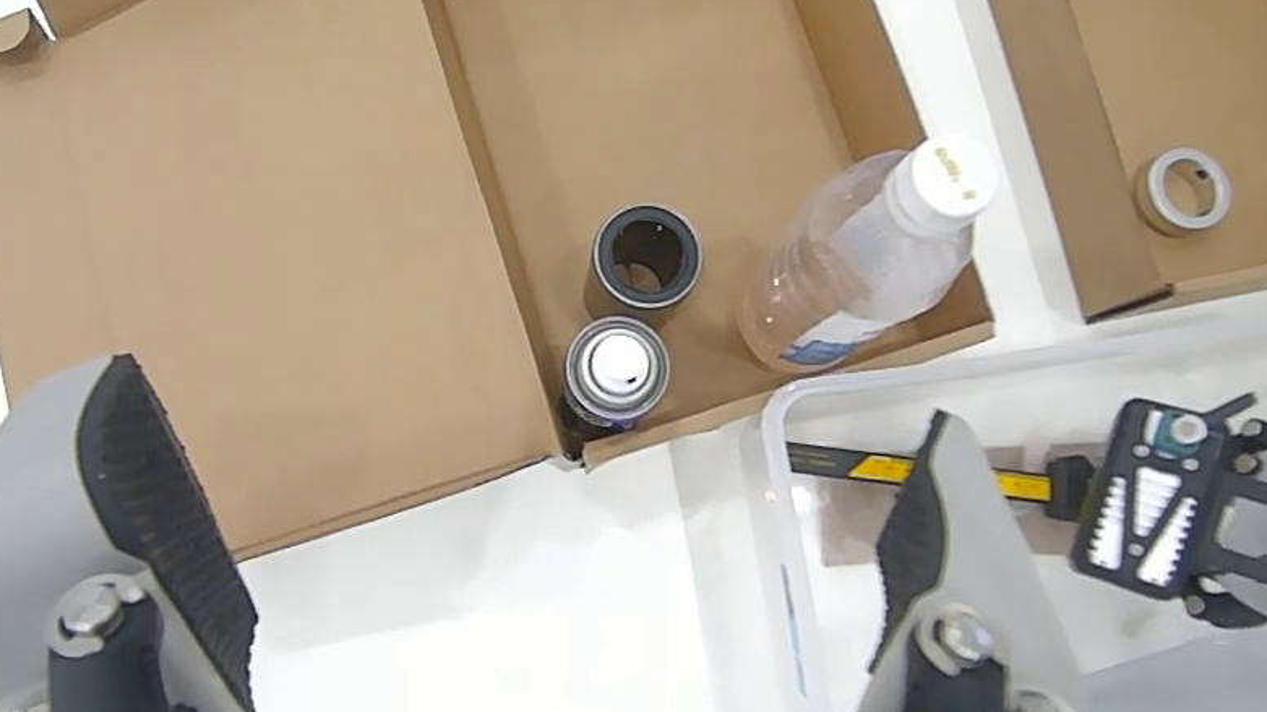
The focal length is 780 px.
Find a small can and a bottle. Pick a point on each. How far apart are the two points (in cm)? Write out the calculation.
Small can: at (614, 367), depth ≈ 32.1 cm
Bottle: at (880, 242), depth ≈ 27.7 cm
Gap across the image ≈ 10.3 cm
Depth gap = 32.1 - 27.7 = 4.4 cm
Distance = sqrt(gap across the image^2 + depth gap^2) = sqrt(10.3^2 + 4.4^2) = 11.2 cm
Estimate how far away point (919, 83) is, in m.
0.454
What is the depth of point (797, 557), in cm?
36.2
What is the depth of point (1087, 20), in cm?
46.1
